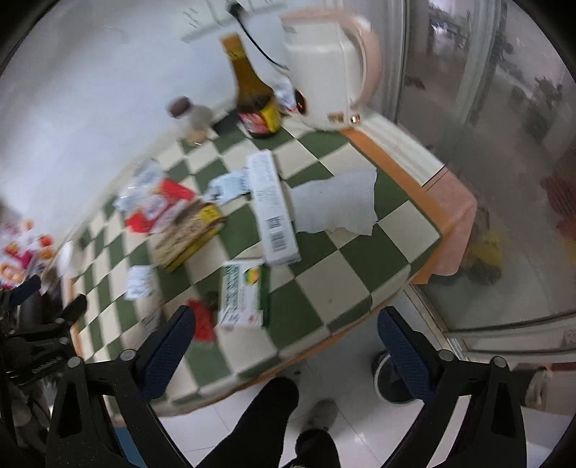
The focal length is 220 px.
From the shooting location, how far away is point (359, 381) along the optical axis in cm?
84.6

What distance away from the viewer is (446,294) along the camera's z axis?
76.2cm

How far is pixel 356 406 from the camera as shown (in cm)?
80.0

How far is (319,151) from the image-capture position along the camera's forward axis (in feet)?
1.193

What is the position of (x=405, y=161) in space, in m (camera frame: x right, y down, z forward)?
(0.214, -0.148, 0.333)

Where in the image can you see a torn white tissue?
(332, 205)

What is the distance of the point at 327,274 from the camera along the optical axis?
0.285m

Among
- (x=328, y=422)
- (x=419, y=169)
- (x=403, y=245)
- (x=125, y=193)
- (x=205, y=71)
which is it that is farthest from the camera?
(x=328, y=422)

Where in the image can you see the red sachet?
[202, 322]

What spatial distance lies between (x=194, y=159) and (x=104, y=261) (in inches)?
12.52

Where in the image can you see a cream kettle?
(325, 68)

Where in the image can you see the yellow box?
(189,236)

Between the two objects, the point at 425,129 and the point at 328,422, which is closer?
the point at 425,129

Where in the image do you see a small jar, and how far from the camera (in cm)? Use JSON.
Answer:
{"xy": [189, 117], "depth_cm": 40.1}

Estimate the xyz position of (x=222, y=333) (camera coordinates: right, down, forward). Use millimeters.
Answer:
(-85, 122, 279)

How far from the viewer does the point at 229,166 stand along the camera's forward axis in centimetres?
40.1

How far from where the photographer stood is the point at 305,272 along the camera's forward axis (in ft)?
0.962

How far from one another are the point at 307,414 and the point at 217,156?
1.090 metres

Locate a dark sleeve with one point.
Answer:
[259, 424]

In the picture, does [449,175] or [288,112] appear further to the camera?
[288,112]

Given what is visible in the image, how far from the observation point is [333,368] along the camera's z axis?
2.924 feet

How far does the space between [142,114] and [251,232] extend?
411mm

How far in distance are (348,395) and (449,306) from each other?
613 mm
